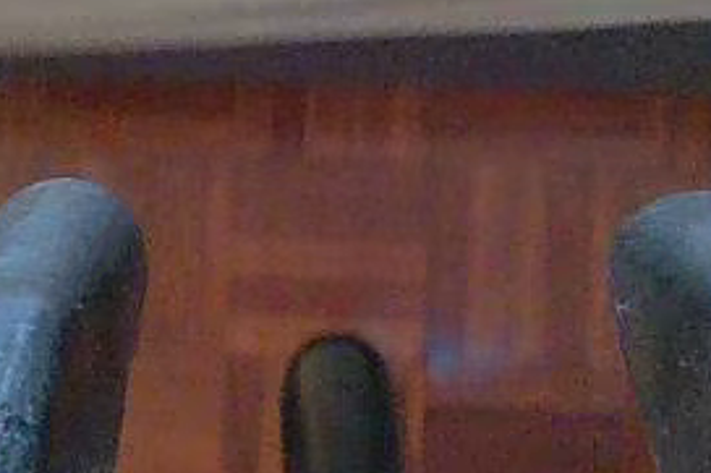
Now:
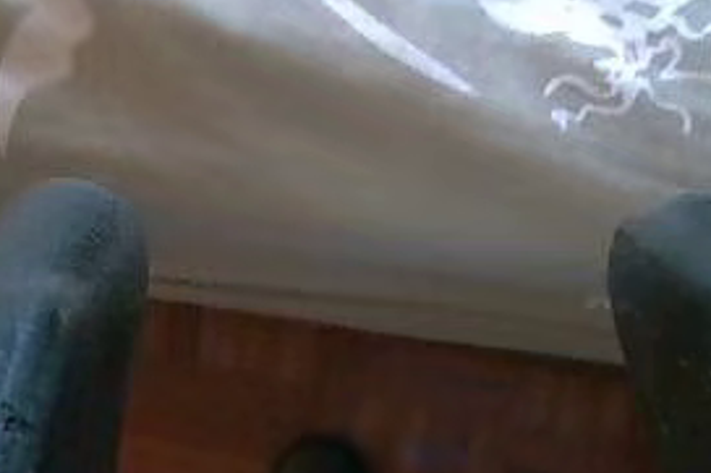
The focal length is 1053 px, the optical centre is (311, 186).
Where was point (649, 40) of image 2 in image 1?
out of view
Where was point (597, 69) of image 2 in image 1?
out of view
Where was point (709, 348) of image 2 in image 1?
on the gripper
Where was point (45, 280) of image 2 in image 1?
on the gripper
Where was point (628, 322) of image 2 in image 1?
on the gripper
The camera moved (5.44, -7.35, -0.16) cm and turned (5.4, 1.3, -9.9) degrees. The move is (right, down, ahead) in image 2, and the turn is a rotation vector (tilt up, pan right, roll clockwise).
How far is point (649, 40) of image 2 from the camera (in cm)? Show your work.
Match in image 1: out of view, so can't triangulate
Depth ~ 26.7 cm
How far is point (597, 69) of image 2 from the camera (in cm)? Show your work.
Match in image 1: out of view, so can't triangulate
Depth ~ 26.8 cm
